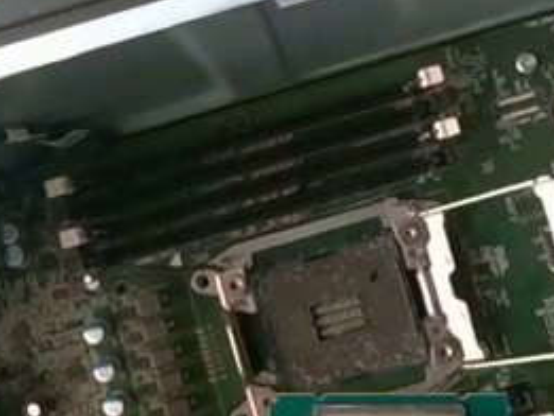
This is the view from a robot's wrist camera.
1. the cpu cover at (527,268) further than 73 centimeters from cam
No
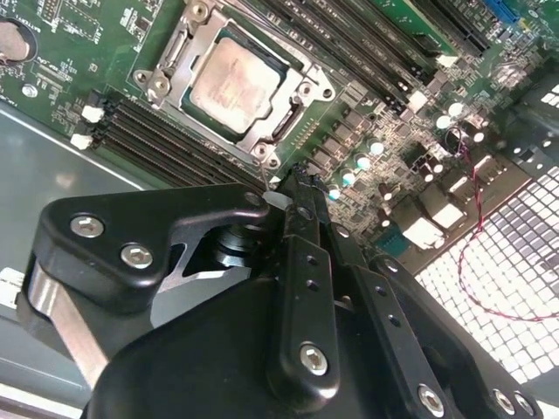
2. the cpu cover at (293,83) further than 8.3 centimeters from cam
Yes
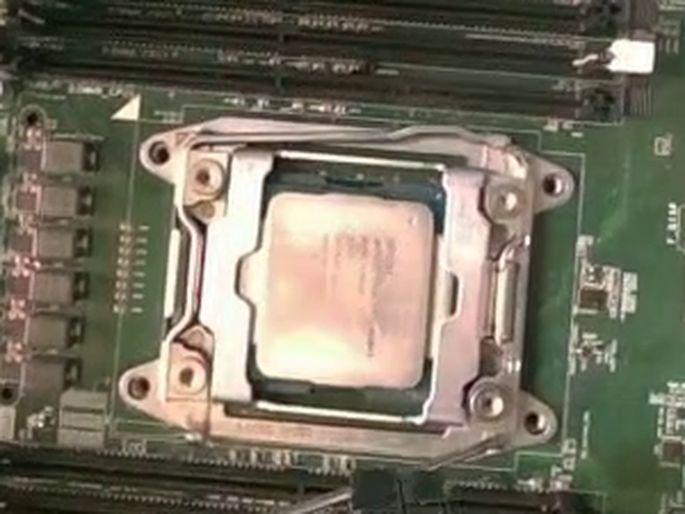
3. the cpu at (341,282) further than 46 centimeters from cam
No
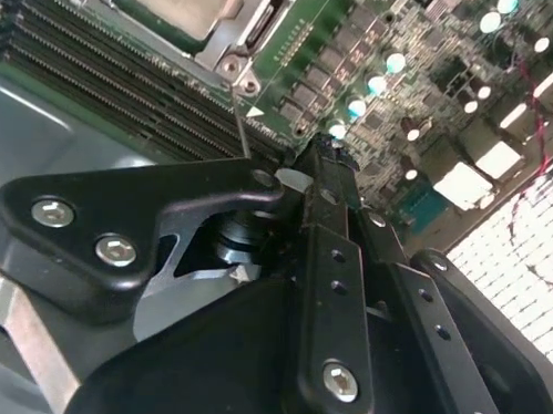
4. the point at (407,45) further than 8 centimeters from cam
Yes
